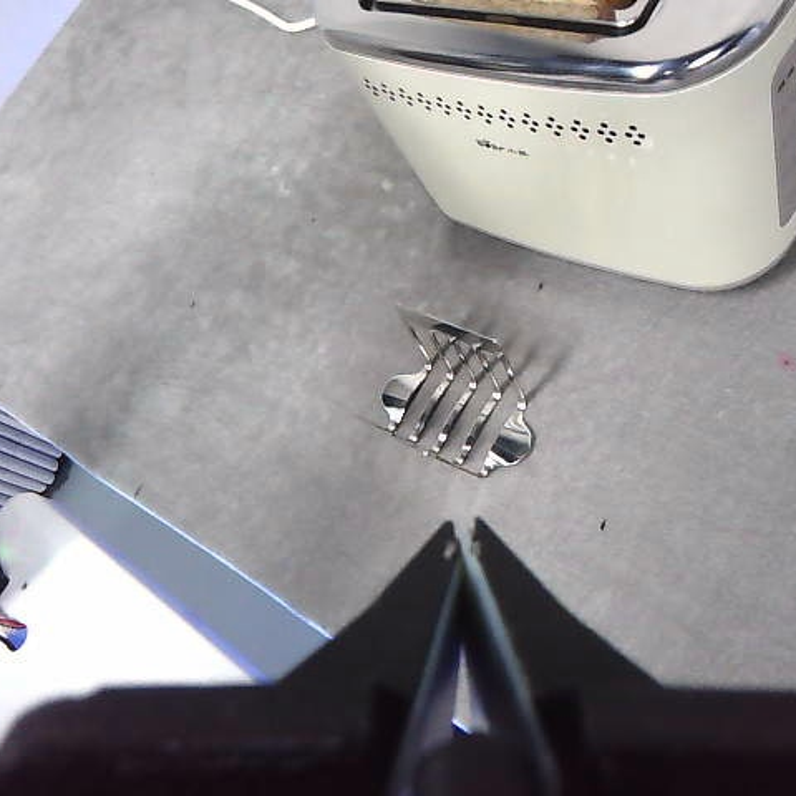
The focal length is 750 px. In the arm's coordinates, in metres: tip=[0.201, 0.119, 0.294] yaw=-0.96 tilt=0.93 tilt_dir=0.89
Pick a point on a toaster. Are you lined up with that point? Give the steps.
Toaster: pixel (647, 140)
Spot straight below the gripper: (663, 735)
Offset right in the picture ≈ 0.037 m, after correcting for the viewing angle (in raw pixels, the point is left of the landing spot)
Offset up in the picture ≈ 0.220 m
Picture right, in the arm's axes = (cos(yaw), sin(yaw)) = (cos(-0.96), sin(-0.96)) = (0.574, -0.819)
Picture up, in the arm's axes = (-sin(yaw), cos(yaw)) = (0.819, 0.574)
Move = offset right · picture right + offset up · picture up = 0.037 · (0.574, -0.819) + 0.220 · (0.819, 0.574) = (0.201, 0.096) m
Goal = tip + move = (0.201, 0.119) + (0.201, 0.096) = (0.402, 0.215) m
Distance to move = √(0.201² + 0.096²) = 0.223 m
Lined up (within 0.02 m)? 0.223 ≥ 0.02, so no
